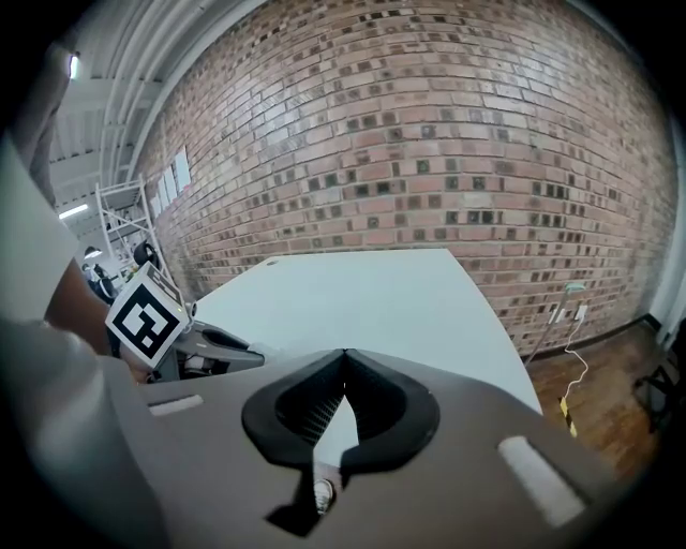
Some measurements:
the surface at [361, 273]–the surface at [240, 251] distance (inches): 31.7
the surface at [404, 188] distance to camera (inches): 19.9
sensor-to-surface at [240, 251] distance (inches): 34.4
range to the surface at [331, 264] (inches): 22.0
